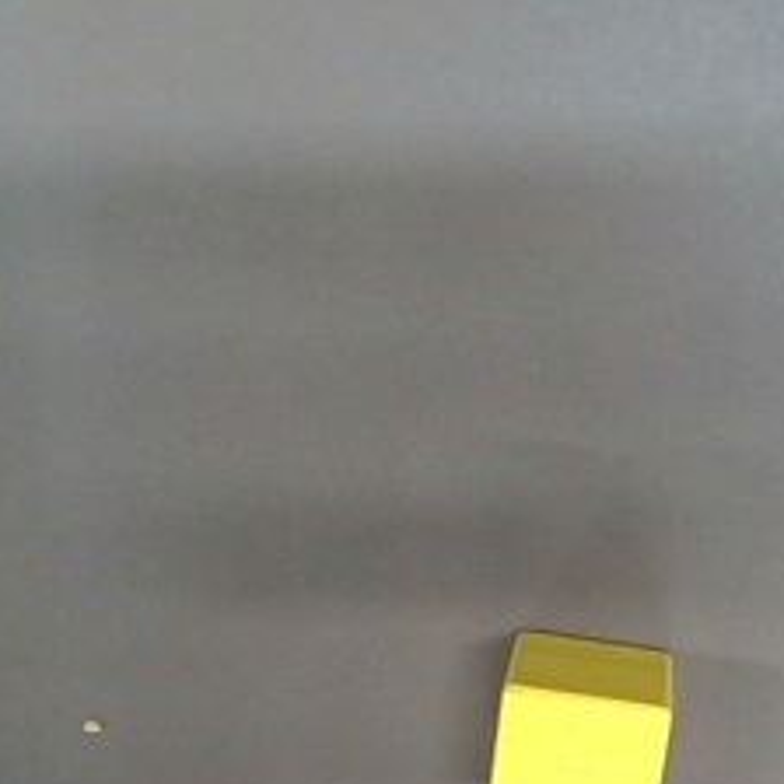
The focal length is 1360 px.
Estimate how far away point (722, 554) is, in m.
0.430
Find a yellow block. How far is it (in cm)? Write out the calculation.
Location: (579, 747)
Edge pixels: (497, 732), (667, 755)
Apparent size = √((667 - 497)² + (755 - 732)²) = 172 px
Actual size ≈ 5.0 cm
Depth = focal length · actual size / apparent size = 1360 · 5.0 / 172 = 39.5 cm
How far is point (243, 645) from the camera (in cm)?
44.8
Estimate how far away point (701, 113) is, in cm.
38.8
